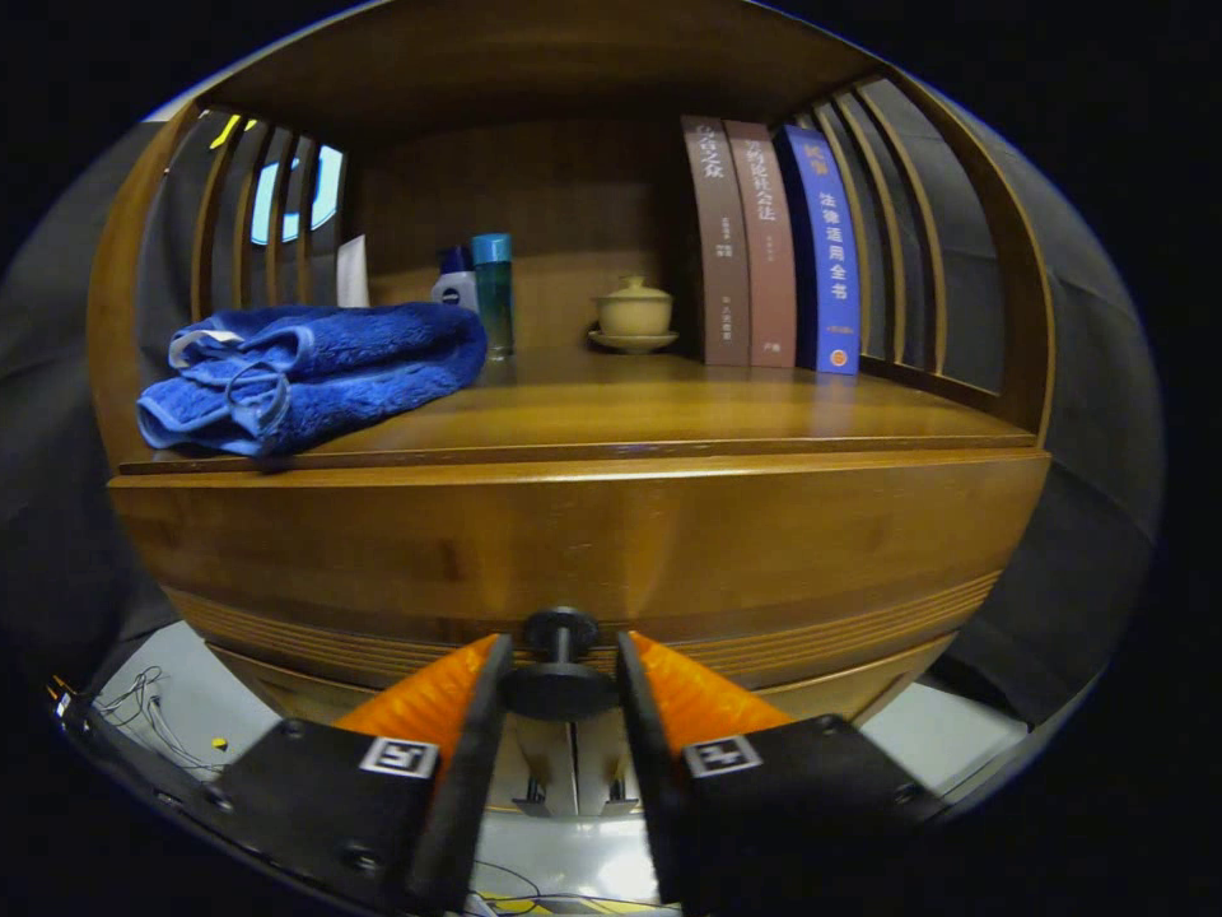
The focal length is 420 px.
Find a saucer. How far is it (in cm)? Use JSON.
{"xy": [634, 344], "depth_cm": 35.1}
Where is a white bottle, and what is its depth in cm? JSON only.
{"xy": [456, 287], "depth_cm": 37.1}
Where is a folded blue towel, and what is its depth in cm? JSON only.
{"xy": [311, 373], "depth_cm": 14.9}
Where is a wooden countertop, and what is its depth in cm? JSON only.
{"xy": [685, 414], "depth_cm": 15.4}
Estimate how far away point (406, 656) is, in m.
0.14
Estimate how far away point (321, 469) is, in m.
0.13
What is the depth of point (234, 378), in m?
0.12
